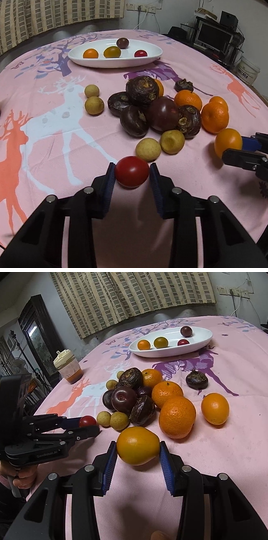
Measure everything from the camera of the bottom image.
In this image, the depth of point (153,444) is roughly 105 mm.
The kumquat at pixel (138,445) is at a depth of 103 mm.
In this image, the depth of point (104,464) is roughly 80 mm.
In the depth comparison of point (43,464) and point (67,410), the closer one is point (43,464).
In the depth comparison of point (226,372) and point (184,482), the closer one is point (184,482).
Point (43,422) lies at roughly 170 mm from the camera.
